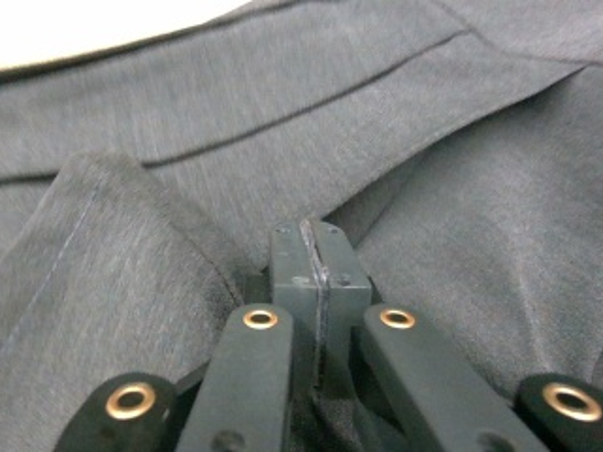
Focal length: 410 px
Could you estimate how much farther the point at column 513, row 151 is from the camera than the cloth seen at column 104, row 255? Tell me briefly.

Something like 2.8 centimeters.

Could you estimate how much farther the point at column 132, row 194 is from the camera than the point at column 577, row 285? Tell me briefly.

Something like 2.7 centimeters.

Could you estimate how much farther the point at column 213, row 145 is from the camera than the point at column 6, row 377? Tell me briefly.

Something like 5.6 centimeters.

